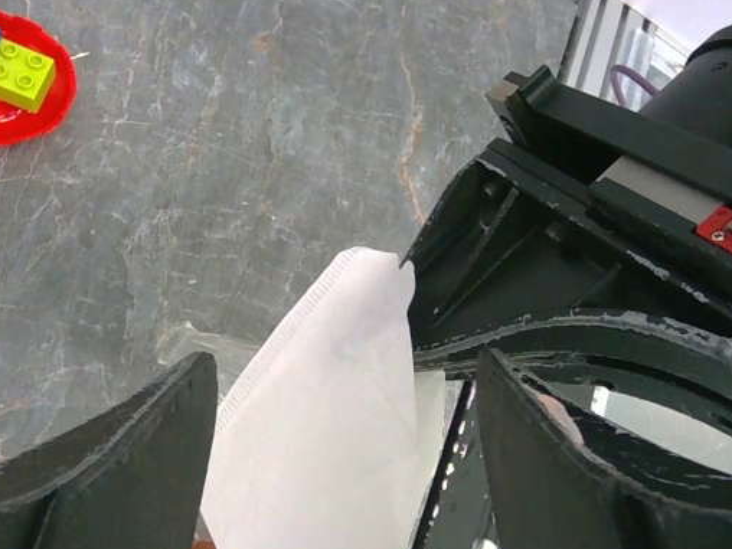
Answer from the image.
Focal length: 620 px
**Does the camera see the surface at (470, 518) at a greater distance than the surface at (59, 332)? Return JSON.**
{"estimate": true}

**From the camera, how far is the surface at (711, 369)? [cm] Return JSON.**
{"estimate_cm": 12.7}

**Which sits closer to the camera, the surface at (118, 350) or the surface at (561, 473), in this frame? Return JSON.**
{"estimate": "surface at (561, 473)"}

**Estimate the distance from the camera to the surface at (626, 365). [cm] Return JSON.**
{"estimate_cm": 15.2}

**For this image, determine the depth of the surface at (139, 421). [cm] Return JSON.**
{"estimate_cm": 9.7}

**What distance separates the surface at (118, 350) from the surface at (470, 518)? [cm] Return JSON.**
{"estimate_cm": 28.5}

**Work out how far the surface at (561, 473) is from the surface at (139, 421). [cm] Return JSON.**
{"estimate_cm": 6.4}

